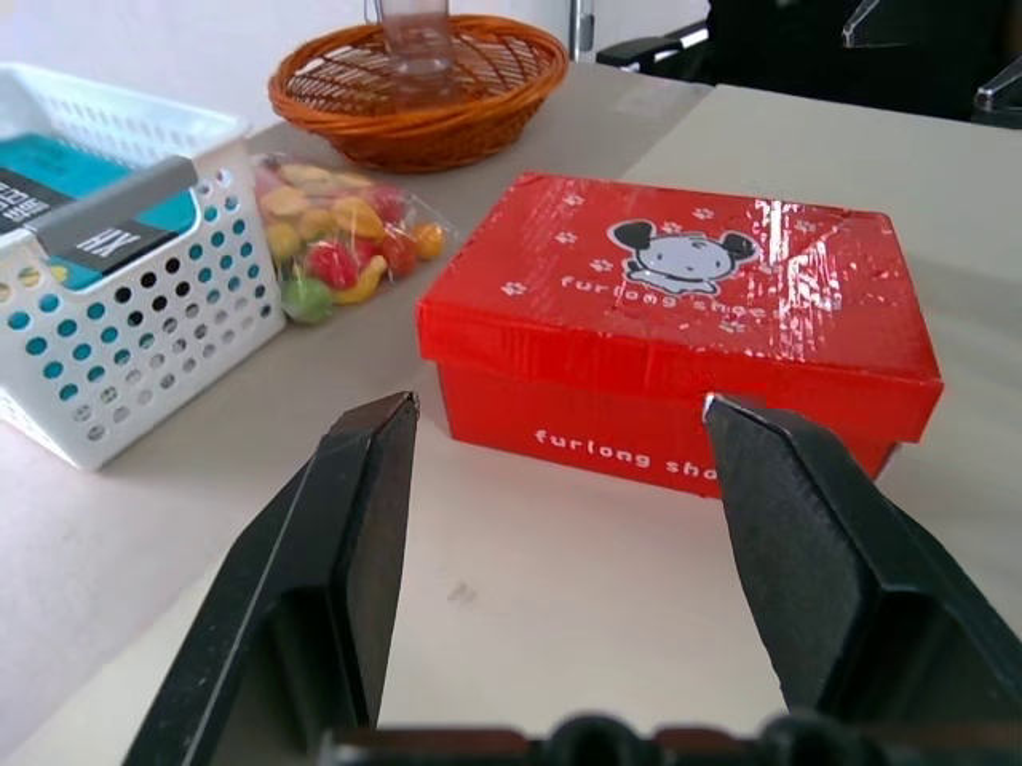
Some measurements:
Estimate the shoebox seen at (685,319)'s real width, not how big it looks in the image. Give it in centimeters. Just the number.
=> 20
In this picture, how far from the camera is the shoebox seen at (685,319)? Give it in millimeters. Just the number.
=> 255
